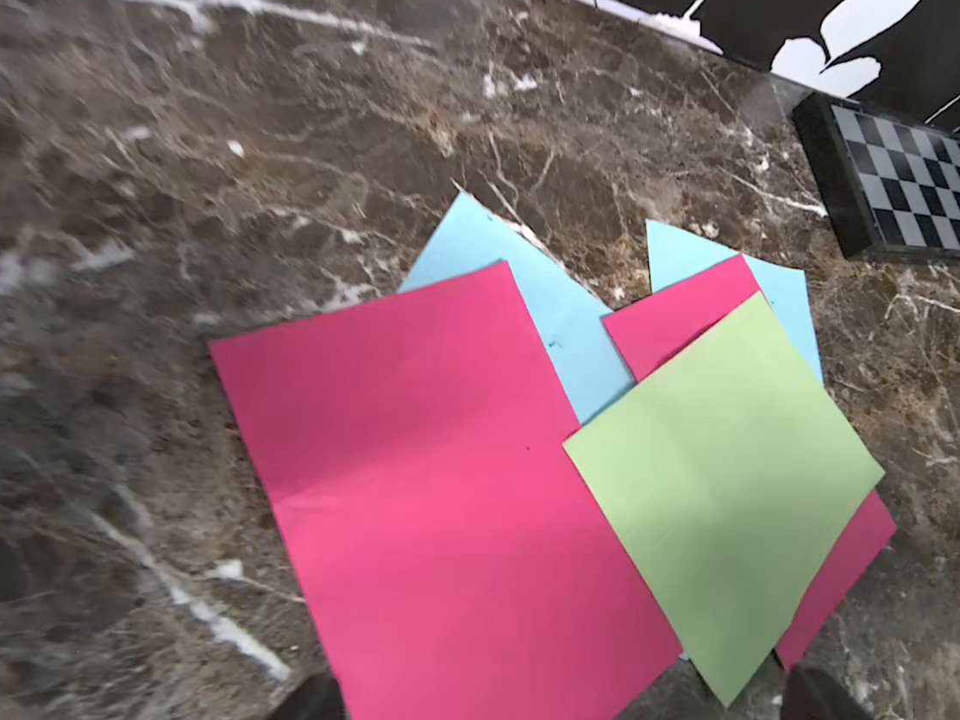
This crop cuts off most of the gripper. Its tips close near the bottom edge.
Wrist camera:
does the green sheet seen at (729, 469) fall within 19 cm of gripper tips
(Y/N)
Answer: N
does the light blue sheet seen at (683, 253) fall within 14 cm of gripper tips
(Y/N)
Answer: N
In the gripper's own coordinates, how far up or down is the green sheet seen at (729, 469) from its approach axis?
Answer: down 11.9 cm
